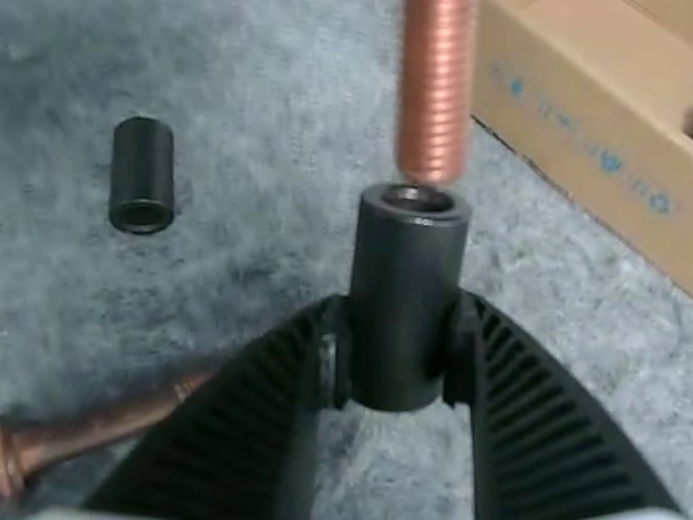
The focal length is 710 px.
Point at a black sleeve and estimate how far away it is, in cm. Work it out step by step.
Position in the image: (405, 274)
Endpoints: (350, 291), (455, 305)
Size in the image = √((455 - 350)² + (305 - 291)²) = 106 px
True size ≈ 1.8 cm
Distance = focal length · true size / size in the image = 710 · 1.8 / 106 = 12.1 cm
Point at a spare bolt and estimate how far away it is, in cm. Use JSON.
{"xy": [88, 438], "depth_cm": 16.7}
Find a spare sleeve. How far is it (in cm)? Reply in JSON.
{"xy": [142, 177], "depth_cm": 21.1}
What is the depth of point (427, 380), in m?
0.125
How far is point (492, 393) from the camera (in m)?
0.103
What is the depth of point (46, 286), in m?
0.195
